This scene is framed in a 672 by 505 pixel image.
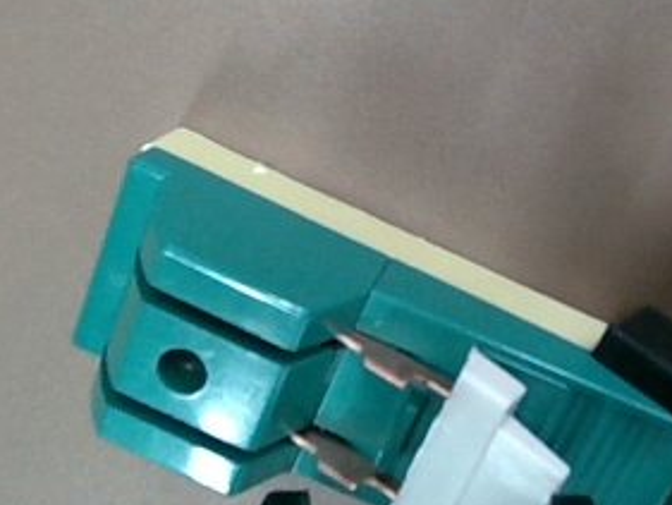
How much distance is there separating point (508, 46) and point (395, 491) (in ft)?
0.284

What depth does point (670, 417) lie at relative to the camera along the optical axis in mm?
161

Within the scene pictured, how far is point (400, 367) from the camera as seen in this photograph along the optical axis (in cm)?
16.3

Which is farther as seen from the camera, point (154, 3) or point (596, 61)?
point (154, 3)

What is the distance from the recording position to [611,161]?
0.574ft

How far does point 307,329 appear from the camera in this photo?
6.16 inches

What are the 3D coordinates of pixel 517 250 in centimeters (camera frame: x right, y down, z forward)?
(3.7, 0.0, 18.6)

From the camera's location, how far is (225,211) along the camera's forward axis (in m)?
0.172

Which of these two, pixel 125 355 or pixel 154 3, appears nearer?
pixel 125 355

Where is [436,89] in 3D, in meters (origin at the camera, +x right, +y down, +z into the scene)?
(0.020, -0.032, 0.180)

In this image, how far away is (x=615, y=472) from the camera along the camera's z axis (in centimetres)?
16.6

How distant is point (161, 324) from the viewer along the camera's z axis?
0.529 feet

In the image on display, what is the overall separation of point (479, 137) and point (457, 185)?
11 mm

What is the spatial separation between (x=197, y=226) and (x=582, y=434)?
78 mm

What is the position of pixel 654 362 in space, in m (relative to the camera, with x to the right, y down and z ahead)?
(0.058, 0.020, 0.163)

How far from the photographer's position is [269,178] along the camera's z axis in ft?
0.628

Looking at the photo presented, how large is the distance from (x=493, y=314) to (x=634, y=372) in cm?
2.8

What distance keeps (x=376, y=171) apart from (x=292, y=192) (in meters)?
0.017

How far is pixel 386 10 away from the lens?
0.583 feet

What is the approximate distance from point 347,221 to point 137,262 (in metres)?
0.041
